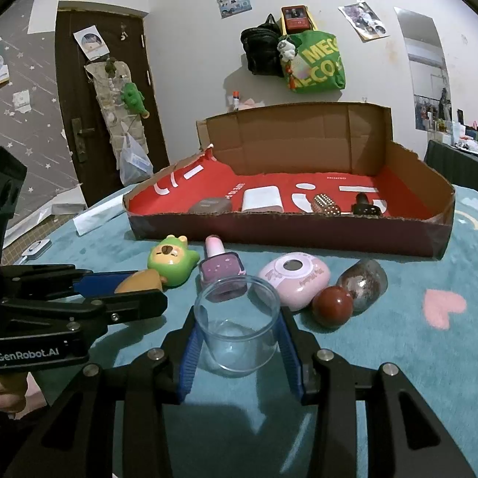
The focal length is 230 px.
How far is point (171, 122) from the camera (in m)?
1.398
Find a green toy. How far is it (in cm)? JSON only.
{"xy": [172, 259], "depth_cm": 17.7}
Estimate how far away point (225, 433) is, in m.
0.085
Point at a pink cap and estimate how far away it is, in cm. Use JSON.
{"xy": [215, 248], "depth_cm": 20.1}
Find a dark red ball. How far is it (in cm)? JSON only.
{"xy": [333, 302], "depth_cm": 12.0}
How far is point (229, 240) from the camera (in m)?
0.227
